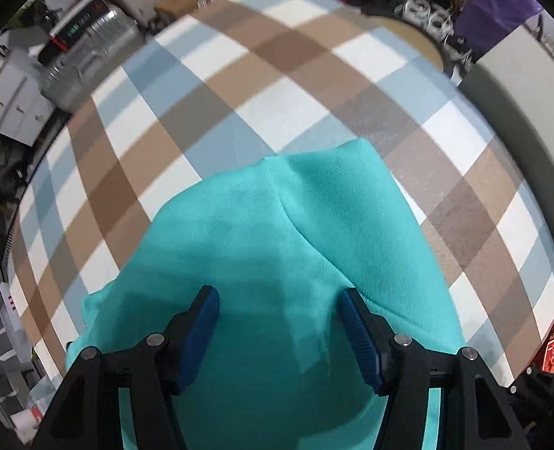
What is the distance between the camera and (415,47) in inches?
6.79

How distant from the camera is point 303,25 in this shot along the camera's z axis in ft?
0.63

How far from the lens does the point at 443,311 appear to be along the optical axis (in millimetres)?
96

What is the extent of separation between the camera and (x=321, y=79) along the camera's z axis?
0.18 meters

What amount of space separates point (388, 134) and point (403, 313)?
137 mm

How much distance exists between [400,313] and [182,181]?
0.565 ft

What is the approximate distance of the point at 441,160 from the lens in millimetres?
159

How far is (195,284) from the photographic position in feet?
0.41

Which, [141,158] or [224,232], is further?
[141,158]

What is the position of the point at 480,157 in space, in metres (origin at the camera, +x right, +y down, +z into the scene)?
(0.179, -0.061, 0.154)

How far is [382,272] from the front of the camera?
0.331ft

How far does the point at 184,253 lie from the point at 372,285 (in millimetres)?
99

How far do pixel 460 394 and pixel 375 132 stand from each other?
0.18 meters

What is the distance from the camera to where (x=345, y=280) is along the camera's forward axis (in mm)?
108

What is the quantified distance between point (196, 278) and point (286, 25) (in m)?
0.26

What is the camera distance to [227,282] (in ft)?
0.40

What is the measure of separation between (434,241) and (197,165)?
189mm

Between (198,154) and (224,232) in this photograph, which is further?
(198,154)

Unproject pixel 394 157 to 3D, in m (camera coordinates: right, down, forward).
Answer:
(0.089, -0.051, 0.165)

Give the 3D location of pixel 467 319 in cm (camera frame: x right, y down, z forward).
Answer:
(15.3, 7.5, 14.0)
